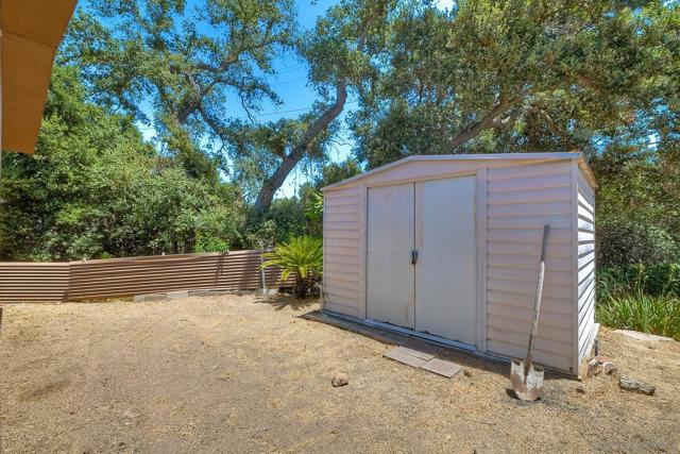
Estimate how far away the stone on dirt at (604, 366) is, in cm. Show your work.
Endpoints: (587, 367), (617, 367)
Actual span ≈ 28.6 cm
Apparent span = 617 - 587 = 30 px
Focal length ≈ 300 px
Distance from the camera = focal length × actual span / apparent span = 300 × 28.6 / 30 = 286.0 cm
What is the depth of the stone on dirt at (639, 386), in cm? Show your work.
Endpoints: (618, 380), (655, 391)
Actual span ≈ 32.9 cm
Apparent span = √((655 - 618)² + (391 - 380)²) = 39 px
Distance from the camera = focal length × actual span / apparent span = 300 × 32.9 / 39 = 253.1 cm
